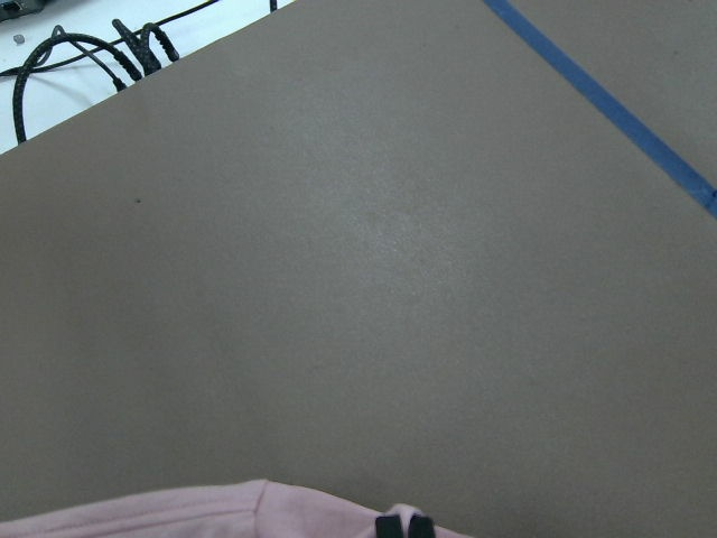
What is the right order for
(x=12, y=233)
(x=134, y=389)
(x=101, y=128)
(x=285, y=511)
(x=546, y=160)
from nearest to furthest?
1. (x=285, y=511)
2. (x=134, y=389)
3. (x=546, y=160)
4. (x=12, y=233)
5. (x=101, y=128)

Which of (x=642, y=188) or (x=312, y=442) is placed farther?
(x=642, y=188)

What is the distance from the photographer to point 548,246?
0.219 m

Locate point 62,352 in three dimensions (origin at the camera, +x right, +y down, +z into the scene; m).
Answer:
(-0.132, 0.038, 0.230)

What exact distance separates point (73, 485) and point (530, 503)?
0.568ft

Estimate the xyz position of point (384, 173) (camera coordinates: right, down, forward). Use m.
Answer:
(0.012, -0.045, 0.248)

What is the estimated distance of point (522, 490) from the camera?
7.10 inches

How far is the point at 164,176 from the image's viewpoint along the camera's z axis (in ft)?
0.874

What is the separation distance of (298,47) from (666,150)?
0.646 ft

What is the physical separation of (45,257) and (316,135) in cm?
14.7

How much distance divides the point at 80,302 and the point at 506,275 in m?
0.193

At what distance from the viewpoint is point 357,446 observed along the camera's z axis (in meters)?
0.194

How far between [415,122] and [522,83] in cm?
5.8

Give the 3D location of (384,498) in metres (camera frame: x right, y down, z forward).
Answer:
(0.009, 0.083, 0.185)

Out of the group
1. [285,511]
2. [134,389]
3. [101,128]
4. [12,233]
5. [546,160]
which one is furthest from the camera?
[101,128]

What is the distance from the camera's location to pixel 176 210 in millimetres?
256

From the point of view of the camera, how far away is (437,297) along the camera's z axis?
216mm

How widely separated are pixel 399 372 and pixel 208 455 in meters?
0.081

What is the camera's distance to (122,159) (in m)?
0.275

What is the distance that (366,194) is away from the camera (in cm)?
24.4

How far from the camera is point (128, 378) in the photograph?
0.220 meters

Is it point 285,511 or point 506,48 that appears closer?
point 285,511
